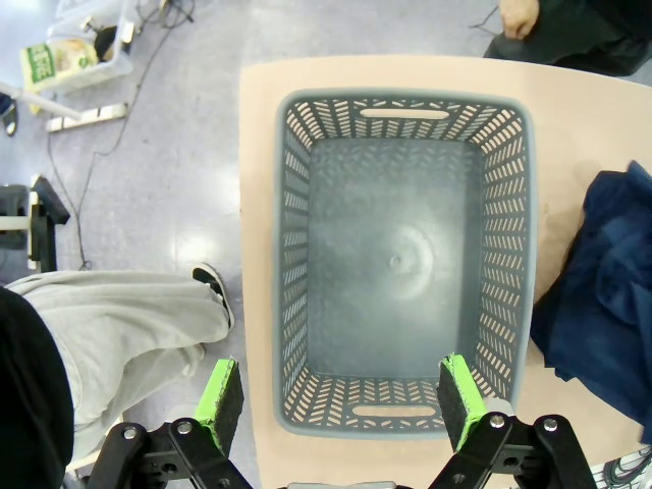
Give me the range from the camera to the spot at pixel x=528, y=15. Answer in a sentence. The spot at pixel x=528, y=15 sits 50.4cm from the camera.
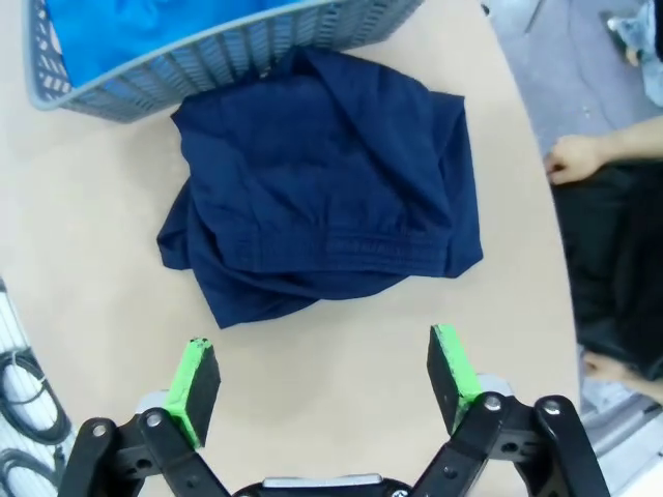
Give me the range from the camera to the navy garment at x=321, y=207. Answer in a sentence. The navy garment at x=321, y=207 sits 28.8cm from the camera.
